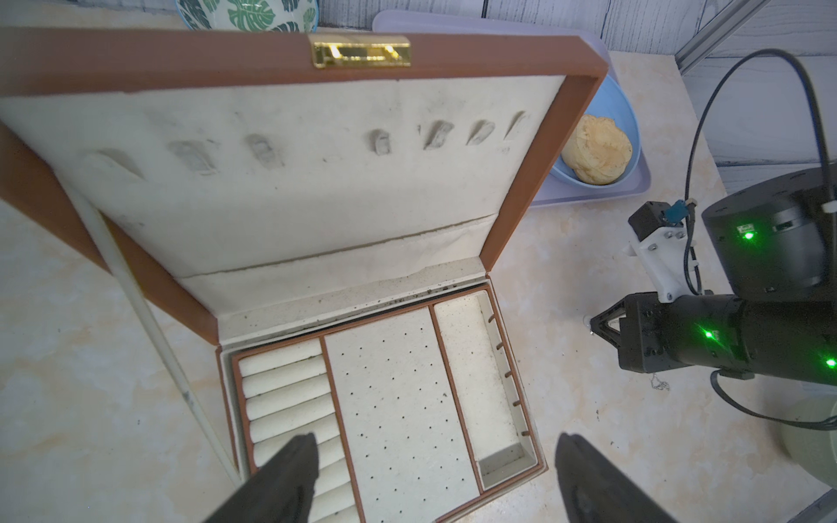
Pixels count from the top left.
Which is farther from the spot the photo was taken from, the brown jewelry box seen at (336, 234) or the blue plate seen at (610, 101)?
blue plate
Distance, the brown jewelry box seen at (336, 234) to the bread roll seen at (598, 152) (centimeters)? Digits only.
35.9
